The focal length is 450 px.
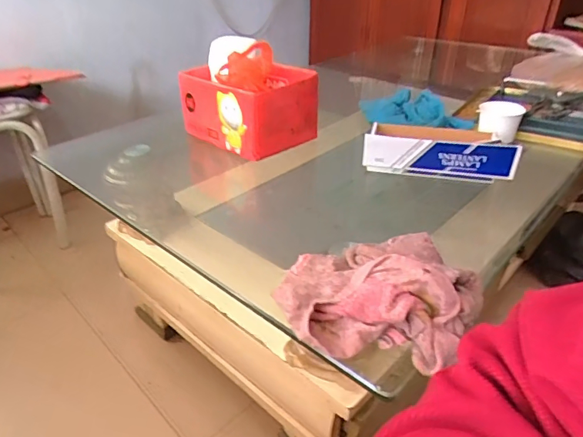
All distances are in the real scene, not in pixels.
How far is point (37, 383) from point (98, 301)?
0.22 meters

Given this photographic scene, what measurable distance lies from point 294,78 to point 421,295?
1.722 feet

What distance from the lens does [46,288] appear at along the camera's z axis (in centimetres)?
114.0

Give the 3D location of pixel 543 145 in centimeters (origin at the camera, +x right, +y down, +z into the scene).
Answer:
(45.0, -13.1, 84.1)

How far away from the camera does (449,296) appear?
0.43 meters

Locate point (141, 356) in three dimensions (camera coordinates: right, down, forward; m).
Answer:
(-0.329, 0.305, 0.965)

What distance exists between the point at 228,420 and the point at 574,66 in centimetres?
106.7

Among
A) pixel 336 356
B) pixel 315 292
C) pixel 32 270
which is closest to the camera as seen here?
pixel 336 356

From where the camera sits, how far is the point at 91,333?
1.02 m

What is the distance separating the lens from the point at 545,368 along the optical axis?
0.26 meters

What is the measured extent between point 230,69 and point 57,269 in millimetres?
820

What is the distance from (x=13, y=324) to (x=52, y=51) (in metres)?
0.87

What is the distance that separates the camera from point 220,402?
34.42 inches

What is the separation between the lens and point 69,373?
0.97 metres

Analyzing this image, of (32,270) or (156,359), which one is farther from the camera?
(32,270)

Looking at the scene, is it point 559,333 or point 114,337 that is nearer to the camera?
point 559,333

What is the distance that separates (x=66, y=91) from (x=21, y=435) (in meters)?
1.05

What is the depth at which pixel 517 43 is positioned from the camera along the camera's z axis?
63.87 inches

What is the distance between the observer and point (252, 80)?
0.78 m

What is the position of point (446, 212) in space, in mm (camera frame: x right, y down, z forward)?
(341, -12, 1024)

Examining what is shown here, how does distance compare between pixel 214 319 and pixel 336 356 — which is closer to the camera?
pixel 336 356

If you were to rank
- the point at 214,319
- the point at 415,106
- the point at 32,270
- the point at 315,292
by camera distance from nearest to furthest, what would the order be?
the point at 315,292 < the point at 214,319 < the point at 415,106 < the point at 32,270

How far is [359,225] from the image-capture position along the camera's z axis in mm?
1022
